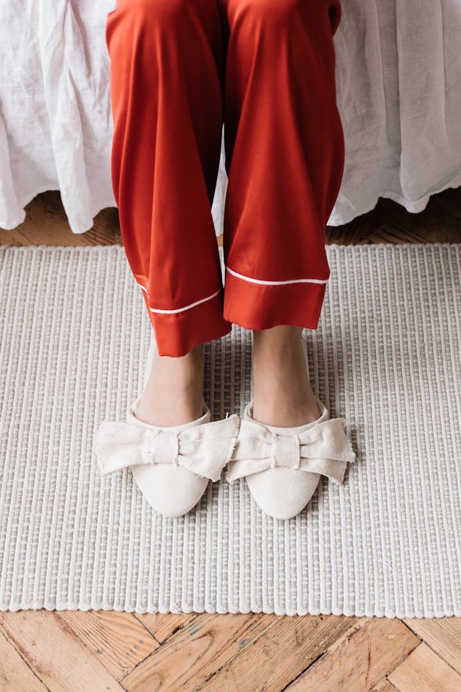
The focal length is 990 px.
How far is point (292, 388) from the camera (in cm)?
131.9
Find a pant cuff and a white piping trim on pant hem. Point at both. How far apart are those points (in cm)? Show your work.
Pant cuff: at (271, 303), depth ≈ 116.1 cm
White piping trim on pant hem: at (276, 282), depth ≈ 114.5 cm
Gap in the image plane ≈ 2.5 cm
Depth gap = 116.1 - 114.5 = 1.6 cm
Straight-line distance = sqrt(gap in the image plane^2 + depth gap^2) = sqrt(2.5^2 + 1.6^2) = 3.0 cm
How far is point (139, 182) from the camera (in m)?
1.109
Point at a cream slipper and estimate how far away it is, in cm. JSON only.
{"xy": [168, 454], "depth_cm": 130.1}
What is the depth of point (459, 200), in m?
1.599
